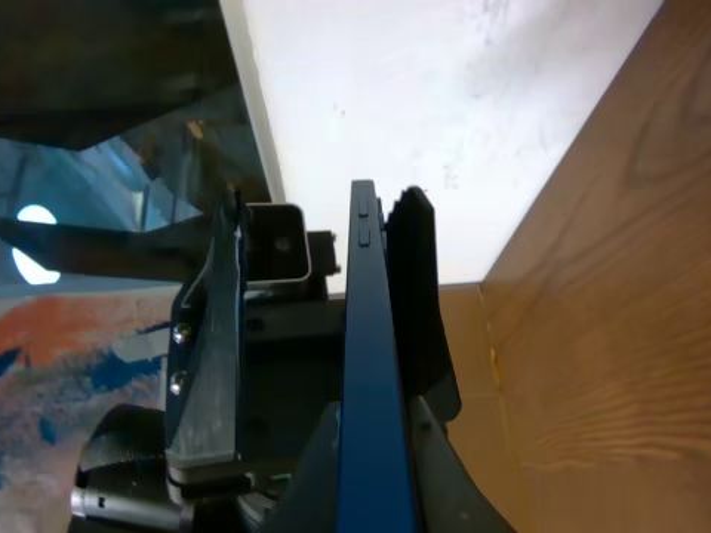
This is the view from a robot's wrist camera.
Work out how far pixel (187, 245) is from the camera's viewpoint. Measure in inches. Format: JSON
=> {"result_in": 33}
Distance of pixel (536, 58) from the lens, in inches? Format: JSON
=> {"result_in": 17}
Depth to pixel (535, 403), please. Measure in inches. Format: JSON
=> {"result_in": 29}
